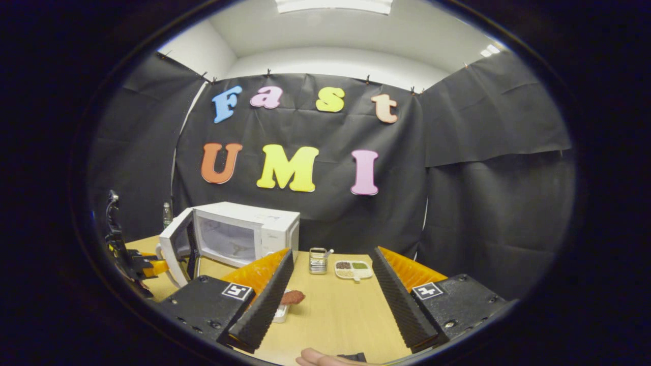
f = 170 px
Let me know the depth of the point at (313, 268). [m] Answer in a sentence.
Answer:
The distance from the camera to the point at (313, 268) is 0.590 metres.
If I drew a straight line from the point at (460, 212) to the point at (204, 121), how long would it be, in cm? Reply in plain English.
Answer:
Straight-line distance, the point at (460, 212) to the point at (204, 121): 177.0 centimetres.
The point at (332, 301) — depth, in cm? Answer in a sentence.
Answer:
Measured from the camera, the point at (332, 301) is 39.7 centimetres away.
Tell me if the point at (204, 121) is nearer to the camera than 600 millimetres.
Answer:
No
